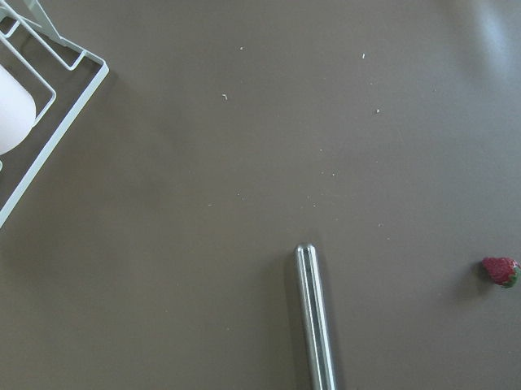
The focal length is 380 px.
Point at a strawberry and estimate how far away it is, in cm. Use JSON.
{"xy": [503, 270], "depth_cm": 39.2}
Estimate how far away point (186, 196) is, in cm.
39.1
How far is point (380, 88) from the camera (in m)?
0.448
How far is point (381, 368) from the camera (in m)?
0.380
